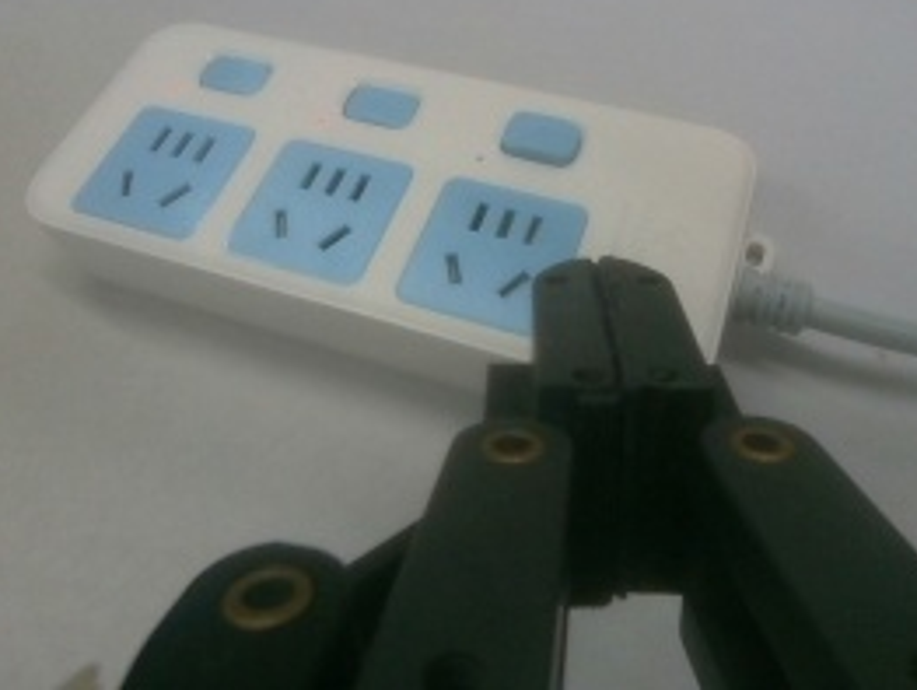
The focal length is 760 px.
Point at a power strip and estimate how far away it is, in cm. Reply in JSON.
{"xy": [341, 194], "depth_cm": 17.5}
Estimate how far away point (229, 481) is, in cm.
17.3
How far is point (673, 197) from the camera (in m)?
0.171
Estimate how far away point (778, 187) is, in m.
0.206
